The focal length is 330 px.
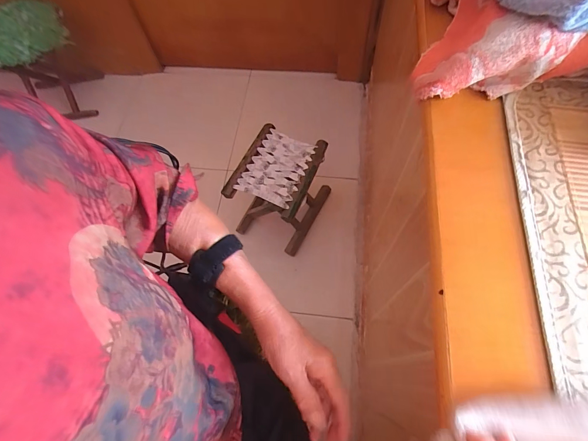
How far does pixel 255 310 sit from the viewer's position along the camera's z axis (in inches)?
13.38

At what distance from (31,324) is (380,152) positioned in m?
1.043

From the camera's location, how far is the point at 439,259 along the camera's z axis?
30.9 cm

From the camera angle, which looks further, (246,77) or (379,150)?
(246,77)

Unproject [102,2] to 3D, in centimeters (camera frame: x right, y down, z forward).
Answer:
(-66.2, -75.4, 114.2)

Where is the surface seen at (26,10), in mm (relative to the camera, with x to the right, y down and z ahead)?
(-948, -743, 1172)

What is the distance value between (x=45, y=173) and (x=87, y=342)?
9.3 cm

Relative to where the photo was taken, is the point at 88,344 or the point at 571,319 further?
the point at 571,319

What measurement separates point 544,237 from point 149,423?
356 mm

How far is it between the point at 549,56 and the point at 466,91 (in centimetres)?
7.9

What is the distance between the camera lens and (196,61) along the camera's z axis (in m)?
1.865

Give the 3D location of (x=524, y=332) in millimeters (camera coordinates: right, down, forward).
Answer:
(193, 94, 278)

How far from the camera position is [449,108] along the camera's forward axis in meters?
0.385

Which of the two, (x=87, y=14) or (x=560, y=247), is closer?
(x=560, y=247)

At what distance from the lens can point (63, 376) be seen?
6.24 inches

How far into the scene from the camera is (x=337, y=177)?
1183 millimetres

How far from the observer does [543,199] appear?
1.060 ft

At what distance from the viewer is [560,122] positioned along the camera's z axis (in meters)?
0.365

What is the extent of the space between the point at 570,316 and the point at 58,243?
38.2 cm

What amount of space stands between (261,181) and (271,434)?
0.630m

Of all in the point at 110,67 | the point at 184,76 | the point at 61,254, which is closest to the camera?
the point at 61,254

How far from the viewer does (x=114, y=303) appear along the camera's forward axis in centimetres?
20.1

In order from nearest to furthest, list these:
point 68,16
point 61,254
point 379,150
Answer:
point 61,254 < point 379,150 < point 68,16
